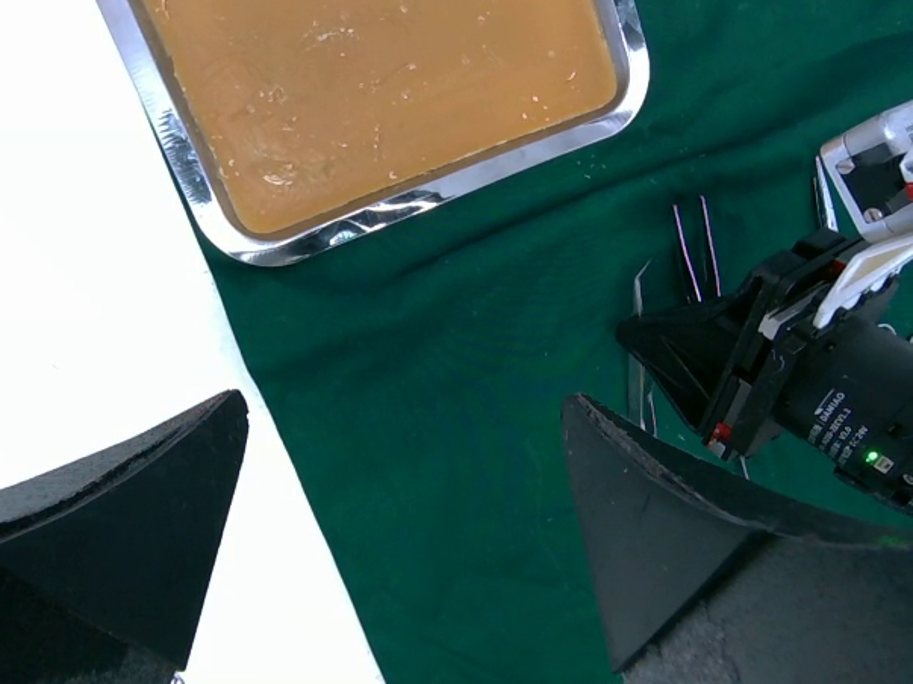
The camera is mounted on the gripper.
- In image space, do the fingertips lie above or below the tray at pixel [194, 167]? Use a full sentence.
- The fingertips appear below the tray at pixel [194, 167] in the image.
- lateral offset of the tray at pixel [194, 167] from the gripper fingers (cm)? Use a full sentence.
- The side-to-side move that centers the gripper on the tray at pixel [194, 167] is 10.8 centimeters to the left.
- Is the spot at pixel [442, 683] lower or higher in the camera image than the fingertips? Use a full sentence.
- In the camera image, the spot at pixel [442, 683] appears lower than the fingertips.
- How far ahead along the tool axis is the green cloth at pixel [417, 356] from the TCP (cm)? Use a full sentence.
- In the pointing direction, the distance still to close between the jaws and the green cloth at pixel [417, 356] is 12.0 centimeters.
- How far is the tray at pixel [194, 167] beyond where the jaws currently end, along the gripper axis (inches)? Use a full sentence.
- The approach depth from the fingertips to the tray at pixel [194, 167] is about 6.3 inches.
